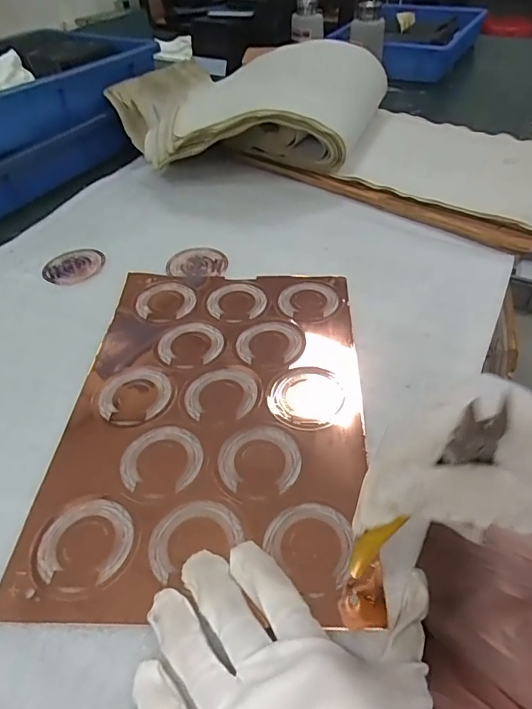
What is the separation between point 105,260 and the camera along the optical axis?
0.49 metres

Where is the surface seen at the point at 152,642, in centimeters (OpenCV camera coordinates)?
(-5.7, 14.6, 24.0)

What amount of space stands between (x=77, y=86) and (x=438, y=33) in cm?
65.7

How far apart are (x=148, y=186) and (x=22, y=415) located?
1.131 ft

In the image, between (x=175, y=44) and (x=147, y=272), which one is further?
(x=175, y=44)

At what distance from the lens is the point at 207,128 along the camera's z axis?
52.0 centimetres

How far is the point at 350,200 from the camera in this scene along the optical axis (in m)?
0.54

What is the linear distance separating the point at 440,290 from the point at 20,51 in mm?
632

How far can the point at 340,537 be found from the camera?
271 millimetres

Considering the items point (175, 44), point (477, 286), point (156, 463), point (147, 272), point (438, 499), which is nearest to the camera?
point (438, 499)

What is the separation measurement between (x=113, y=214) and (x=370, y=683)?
0.50 metres

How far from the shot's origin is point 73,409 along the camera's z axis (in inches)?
13.75

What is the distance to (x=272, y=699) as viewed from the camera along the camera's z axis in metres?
0.20

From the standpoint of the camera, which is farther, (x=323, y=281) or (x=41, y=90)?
(x=41, y=90)

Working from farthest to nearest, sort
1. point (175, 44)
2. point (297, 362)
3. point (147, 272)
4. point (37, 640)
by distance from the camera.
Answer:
1. point (175, 44)
2. point (147, 272)
3. point (297, 362)
4. point (37, 640)

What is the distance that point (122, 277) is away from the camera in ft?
1.50

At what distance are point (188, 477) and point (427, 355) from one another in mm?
208

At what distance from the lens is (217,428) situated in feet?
1.08

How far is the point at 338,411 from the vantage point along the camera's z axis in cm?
33.5

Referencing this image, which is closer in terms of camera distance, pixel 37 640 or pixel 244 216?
pixel 37 640

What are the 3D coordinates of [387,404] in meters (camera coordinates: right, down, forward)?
(0.089, 0.037, 0.339)

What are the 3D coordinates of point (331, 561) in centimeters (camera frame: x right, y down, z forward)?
(3.7, 11.6, 26.2)

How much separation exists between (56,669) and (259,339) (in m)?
0.25
